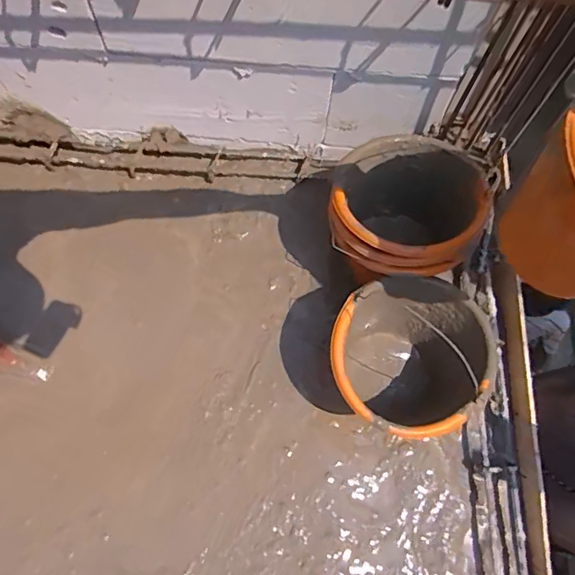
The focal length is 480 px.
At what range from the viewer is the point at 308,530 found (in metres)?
0.778

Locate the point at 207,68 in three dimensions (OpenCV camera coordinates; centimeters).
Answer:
(-13.5, -37.2, 82.2)

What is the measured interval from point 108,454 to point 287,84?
710 mm

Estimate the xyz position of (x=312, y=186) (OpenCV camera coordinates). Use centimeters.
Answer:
(4.9, -20.1, 96.4)

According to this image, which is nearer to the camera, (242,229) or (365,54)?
(365,54)

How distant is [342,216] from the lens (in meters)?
0.759

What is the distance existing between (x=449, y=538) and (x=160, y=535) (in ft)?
1.540

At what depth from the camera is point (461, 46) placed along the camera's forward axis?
29.96 inches

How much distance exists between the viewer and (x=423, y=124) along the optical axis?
91.3cm

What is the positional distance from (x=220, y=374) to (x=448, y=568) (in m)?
0.489

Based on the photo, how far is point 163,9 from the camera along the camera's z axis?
722 millimetres

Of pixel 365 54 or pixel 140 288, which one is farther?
pixel 140 288

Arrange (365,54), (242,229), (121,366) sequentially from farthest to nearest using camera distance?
(242,229) → (121,366) → (365,54)

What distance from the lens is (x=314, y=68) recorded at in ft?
2.686

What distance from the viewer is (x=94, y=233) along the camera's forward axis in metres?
0.938

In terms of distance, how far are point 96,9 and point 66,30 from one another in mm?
76

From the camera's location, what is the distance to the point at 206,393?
0.845 metres

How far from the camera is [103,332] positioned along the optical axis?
880mm

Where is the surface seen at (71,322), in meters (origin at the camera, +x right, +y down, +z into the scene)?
(-0.393, 0.063, 0.879)

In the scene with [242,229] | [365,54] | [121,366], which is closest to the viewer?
[365,54]

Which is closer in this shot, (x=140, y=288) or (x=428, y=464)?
(x=428, y=464)

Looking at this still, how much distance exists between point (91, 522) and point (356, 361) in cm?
51.6

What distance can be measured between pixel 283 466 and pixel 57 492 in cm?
37.0
